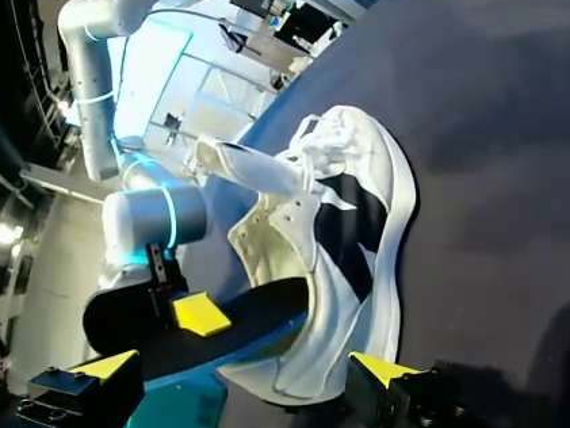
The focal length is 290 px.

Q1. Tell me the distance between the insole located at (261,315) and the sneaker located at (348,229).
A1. 8.4 centimetres

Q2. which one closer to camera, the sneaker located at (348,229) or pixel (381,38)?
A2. The sneaker located at (348,229)

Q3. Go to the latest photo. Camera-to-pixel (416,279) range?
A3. 19.8 centimetres

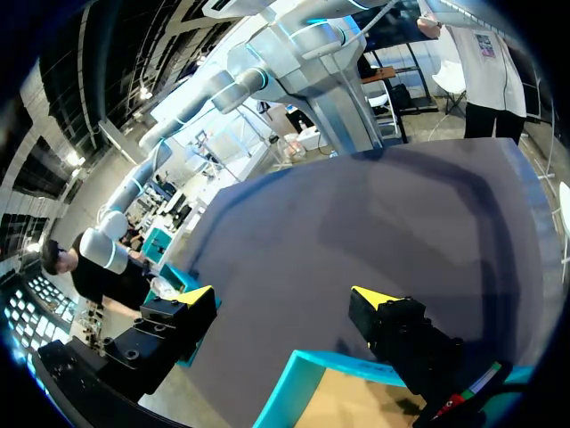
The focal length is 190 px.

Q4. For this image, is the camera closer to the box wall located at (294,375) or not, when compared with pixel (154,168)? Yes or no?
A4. Yes

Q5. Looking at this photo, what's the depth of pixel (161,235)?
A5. 142.5 centimetres

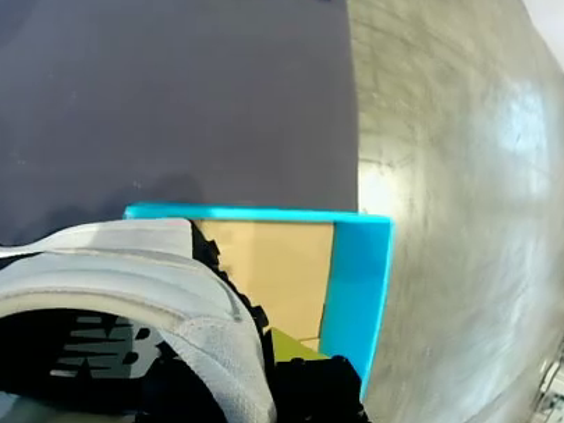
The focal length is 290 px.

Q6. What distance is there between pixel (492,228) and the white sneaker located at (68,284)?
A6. 263.2 centimetres

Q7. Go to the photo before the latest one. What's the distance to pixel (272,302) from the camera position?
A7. 46.4 centimetres

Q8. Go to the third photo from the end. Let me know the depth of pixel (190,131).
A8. 387.6 centimetres

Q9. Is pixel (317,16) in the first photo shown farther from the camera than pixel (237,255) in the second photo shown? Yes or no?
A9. Yes

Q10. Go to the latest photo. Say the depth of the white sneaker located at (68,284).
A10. 6.4 centimetres

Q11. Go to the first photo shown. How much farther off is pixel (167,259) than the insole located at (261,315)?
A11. 7.3 centimetres

